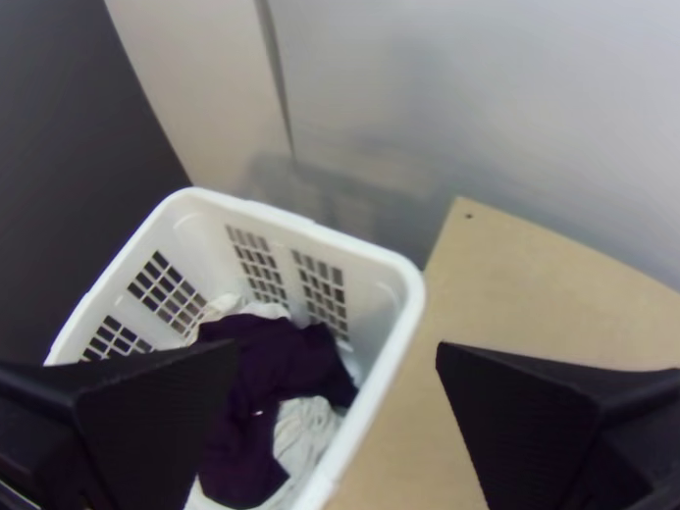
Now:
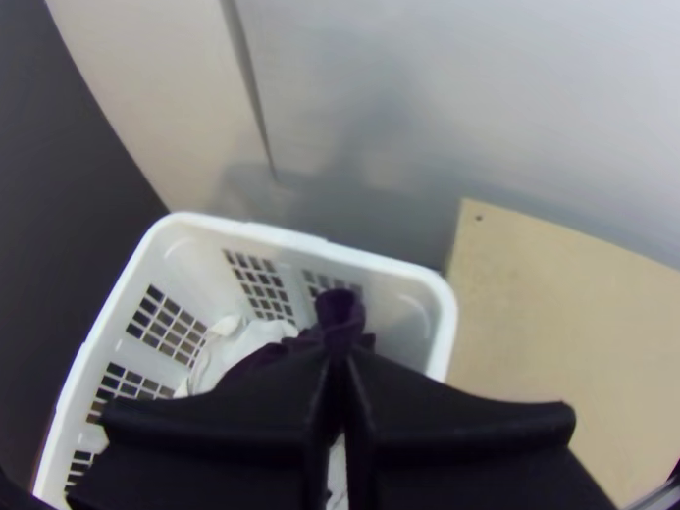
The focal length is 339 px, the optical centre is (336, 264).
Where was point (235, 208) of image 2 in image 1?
[259, 199]
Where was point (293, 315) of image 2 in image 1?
[287, 299]
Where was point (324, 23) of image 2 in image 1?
[339, 23]
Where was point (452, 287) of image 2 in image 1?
[424, 278]
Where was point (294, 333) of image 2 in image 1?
[286, 316]
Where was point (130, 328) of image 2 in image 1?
[132, 287]
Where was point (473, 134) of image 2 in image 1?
[479, 138]
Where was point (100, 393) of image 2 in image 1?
[94, 342]
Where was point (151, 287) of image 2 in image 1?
[157, 253]
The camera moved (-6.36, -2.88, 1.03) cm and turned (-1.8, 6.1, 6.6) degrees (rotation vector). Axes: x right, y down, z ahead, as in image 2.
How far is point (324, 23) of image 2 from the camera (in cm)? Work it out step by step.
In image 1: (339, 23)
Lens distortion: too large to triangulate
Depth by eye ~ 38.4 cm
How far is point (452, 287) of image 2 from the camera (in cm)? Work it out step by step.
In image 1: (424, 278)
Lens distortion: small
Without the rotation = (424, 278) rotated by (1.8, -6.1, -6.6) degrees = (387, 259)
Shift in x = 387 - 452 = -65 px
Pixels from centre = 387 - 336 = 51 px
Depth = (focal length * move right - pixels from centre * move ahead) / shift = (339 * (-6.36) - 51 * 1.03) / (-65) = (-2156.04 - 52.53) / (-65) = -2208.57 / (-65) = 34.0 cm
